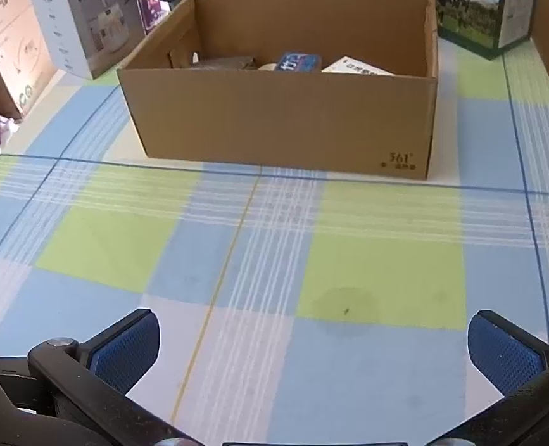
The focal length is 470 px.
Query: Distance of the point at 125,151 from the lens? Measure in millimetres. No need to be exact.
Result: About 577 mm.
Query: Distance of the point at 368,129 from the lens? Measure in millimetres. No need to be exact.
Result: About 450 mm.
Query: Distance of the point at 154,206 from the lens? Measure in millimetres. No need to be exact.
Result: About 506 mm.
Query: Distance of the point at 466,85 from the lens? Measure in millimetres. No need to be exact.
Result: About 588 mm.
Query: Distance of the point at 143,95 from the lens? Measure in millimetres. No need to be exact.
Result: About 485 mm.
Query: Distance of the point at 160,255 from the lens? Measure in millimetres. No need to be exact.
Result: About 457 mm.
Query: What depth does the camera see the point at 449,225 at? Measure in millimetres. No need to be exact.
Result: About 439 mm.
